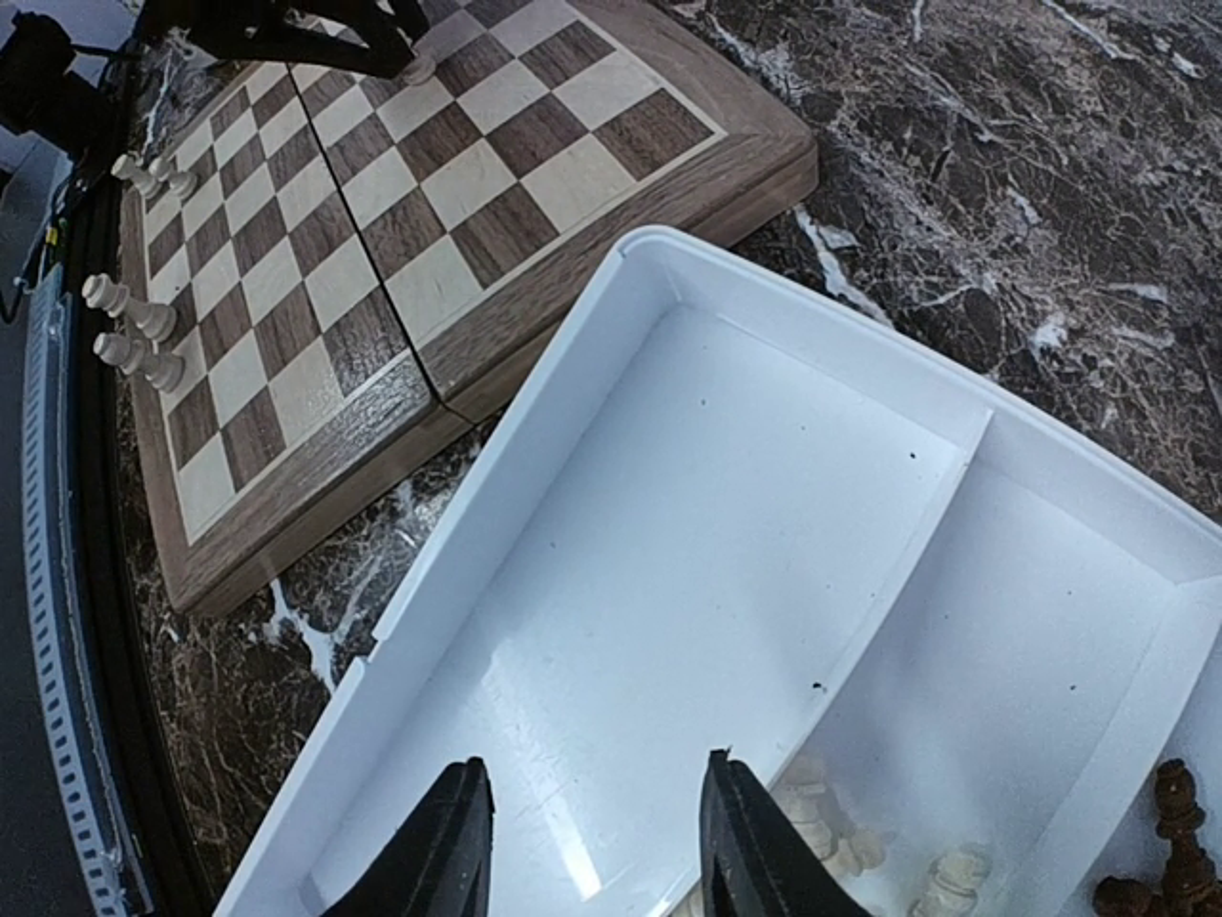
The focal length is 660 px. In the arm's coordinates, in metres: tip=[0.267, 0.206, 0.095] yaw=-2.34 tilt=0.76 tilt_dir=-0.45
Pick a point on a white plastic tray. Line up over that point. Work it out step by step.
White plastic tray: pixel (739, 497)
Where the gripper would land: (684, 724)
Gap right in the picture ~ 0.018 m
Gap up in the picture ~ 0.063 m
Picture right, in the arm's axes = (cos(yaw), sin(yaw)) = (cos(-2.34), sin(-2.34)) = (-0.696, -0.718)
Picture up, in the arm's axes = (-sin(yaw), cos(yaw)) = (0.718, -0.696)
Move = gap right * picture right + gap up * picture up = 0.018 * (-0.696, -0.718) + 0.063 * (0.718, -0.696) = (0.033, -0.057) m
Target = tip + move = (0.267, 0.206) + (0.033, -0.057) = (0.300, 0.149) m
Distance to move = sqrt(0.033**2 + (-0.057)**2) = 0.066 m
Already lined up (within 0.02 m)? 0.066 >= 0.02, so no
